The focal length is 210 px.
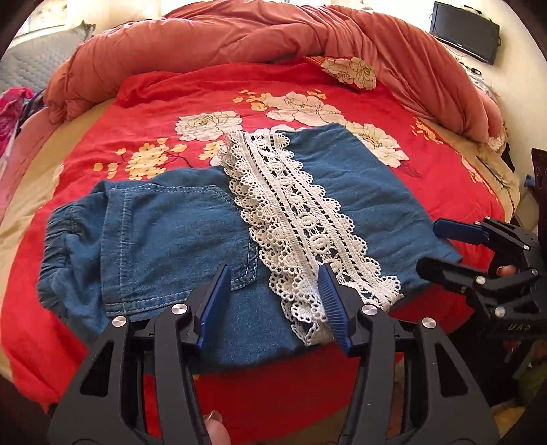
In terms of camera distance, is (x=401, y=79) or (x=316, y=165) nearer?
(x=316, y=165)

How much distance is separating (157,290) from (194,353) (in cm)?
5.8

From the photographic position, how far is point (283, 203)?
0.154m

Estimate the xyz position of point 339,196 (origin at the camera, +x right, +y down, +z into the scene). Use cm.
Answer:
(5.7, -2.0, 17.5)

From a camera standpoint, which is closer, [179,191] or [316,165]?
[179,191]

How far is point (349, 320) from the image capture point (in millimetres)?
72

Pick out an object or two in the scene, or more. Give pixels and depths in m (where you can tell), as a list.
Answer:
- red floral blanket [308, 86]: 0.465 m
- rust-coloured quilt [239, 38]

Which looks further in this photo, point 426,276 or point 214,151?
point 214,151

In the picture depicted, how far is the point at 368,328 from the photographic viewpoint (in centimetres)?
6.7

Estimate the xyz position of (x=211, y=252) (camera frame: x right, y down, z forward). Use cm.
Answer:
(-4.1, 2.2, 13.5)

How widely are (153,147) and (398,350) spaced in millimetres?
332

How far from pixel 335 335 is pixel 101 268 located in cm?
13.2

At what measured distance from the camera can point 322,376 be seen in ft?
0.339

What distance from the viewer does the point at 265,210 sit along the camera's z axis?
0.149 m

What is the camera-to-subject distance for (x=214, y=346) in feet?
0.305

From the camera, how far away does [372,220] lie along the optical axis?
16.5 cm

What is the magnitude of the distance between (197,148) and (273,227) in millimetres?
177

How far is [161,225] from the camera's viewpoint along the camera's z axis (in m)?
0.135
